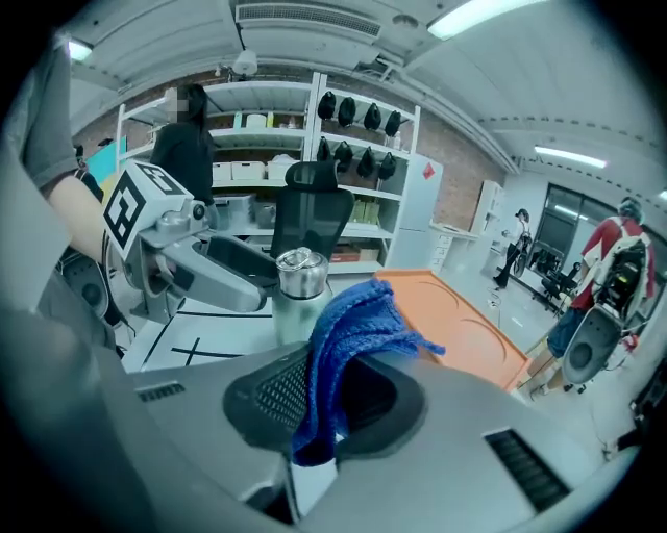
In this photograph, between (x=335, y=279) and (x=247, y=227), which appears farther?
(x=335, y=279)

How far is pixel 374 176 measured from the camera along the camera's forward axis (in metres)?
1.865

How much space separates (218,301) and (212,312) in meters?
0.179

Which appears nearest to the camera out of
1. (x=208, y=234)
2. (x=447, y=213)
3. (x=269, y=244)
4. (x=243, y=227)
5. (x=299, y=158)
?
(x=208, y=234)

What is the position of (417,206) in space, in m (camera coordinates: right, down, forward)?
(0.965, -0.656, 1.603)

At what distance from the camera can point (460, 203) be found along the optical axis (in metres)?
2.441

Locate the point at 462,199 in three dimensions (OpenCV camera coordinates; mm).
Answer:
(2514, -1262, 2411)

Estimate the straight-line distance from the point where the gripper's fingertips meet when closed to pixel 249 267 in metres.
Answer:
0.142

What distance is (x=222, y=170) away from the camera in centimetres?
103.1

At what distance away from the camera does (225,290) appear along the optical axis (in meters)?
0.111

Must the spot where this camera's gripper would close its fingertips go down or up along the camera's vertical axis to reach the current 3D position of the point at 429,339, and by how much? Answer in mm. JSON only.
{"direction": "down", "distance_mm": 34}

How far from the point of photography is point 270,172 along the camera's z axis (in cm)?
116.8

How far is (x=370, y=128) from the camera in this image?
3.658 ft

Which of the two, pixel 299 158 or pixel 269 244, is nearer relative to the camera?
pixel 269 244

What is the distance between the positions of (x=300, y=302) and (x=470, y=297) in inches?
100.71

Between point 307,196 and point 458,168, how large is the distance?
3.039 meters

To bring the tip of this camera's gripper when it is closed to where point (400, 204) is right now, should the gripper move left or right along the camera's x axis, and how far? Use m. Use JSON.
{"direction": "right", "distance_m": 0.716}

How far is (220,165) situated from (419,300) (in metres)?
1.567

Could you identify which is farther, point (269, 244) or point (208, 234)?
point (269, 244)

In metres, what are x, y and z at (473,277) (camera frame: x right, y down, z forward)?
(2.569, 0.237, 2.294)

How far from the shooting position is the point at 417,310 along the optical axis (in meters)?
0.199

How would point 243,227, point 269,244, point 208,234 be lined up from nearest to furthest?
point 208,234
point 243,227
point 269,244

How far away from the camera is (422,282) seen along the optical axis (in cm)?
27.0

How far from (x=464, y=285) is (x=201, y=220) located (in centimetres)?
291.8

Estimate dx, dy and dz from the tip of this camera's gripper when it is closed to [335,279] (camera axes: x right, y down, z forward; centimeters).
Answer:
(3.9, 12.1, 169.6)

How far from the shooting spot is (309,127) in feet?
3.352

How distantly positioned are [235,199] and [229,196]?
91mm
